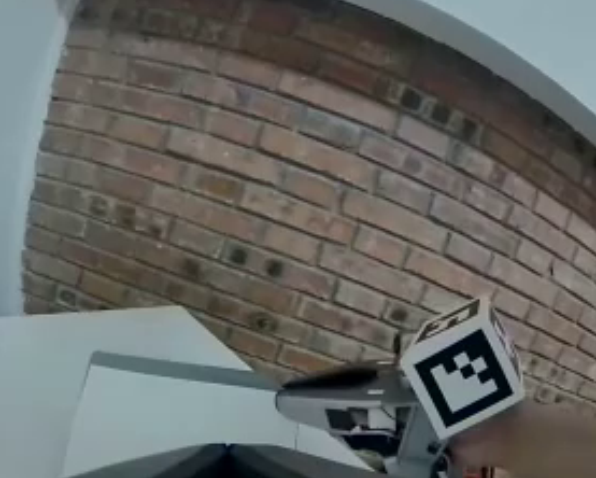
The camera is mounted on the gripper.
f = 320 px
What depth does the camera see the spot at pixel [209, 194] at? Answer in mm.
about 631 mm
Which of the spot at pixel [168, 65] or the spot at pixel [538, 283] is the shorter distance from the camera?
the spot at pixel [168, 65]
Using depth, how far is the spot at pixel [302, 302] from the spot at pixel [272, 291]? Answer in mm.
about 68 mm
